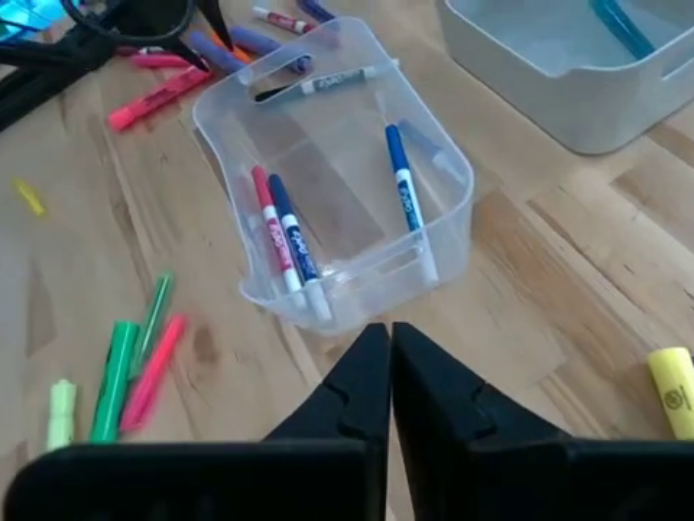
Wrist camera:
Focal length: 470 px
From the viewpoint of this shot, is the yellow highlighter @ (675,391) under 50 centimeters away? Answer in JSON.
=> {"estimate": true}
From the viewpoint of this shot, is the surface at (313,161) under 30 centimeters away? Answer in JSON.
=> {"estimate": false}
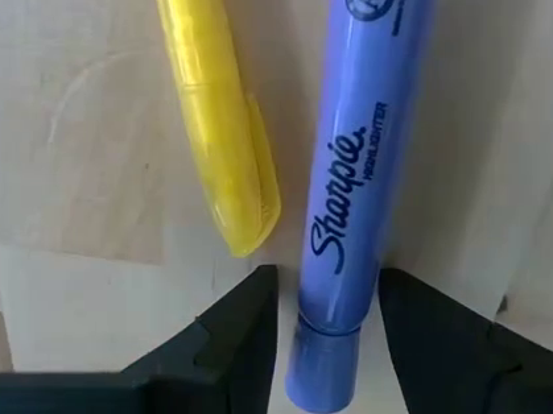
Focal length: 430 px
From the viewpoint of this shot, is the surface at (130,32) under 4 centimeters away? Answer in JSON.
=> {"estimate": false}
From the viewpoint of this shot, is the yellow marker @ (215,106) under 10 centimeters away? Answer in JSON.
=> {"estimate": true}
